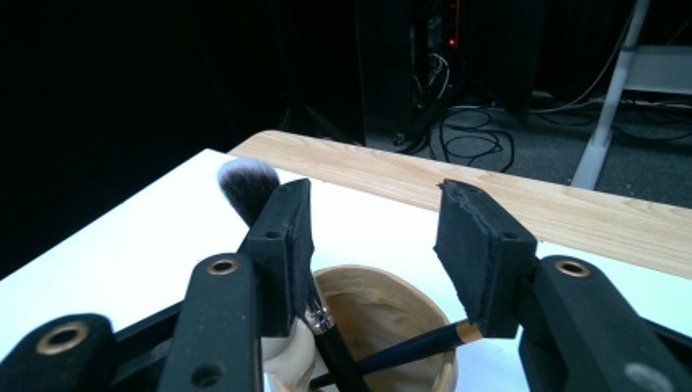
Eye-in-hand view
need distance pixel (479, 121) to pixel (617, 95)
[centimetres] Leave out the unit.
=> 58.4
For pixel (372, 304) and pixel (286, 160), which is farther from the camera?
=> pixel (286, 160)
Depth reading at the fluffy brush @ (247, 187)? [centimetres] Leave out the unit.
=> 14.4
